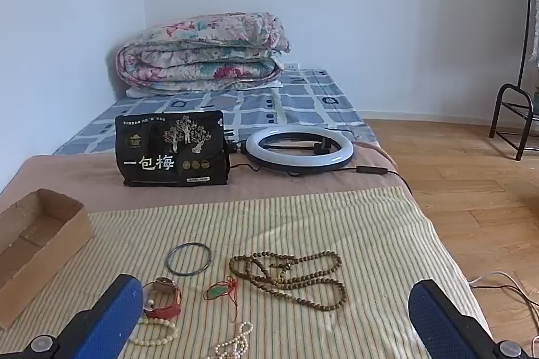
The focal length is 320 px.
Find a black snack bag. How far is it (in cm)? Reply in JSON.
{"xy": [161, 149], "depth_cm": 61.9}
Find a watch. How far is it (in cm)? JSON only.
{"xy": [164, 286], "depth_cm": 39.5}
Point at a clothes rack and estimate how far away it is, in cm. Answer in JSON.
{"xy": [520, 109], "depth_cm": 145.6}
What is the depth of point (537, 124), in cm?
171.5
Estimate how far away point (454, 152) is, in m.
1.527
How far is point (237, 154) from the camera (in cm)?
76.1
